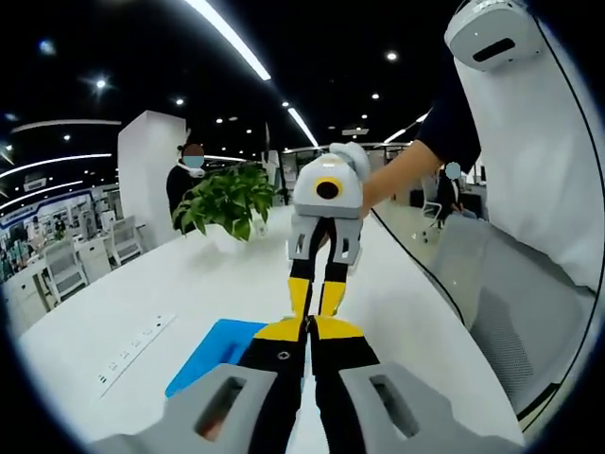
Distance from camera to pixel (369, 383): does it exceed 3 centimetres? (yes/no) Yes.
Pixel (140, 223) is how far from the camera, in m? 2.161
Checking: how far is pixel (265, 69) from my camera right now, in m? 1.939
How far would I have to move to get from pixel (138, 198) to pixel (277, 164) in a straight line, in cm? 215.9
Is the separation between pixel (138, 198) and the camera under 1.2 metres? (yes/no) No.
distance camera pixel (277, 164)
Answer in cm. 207.6
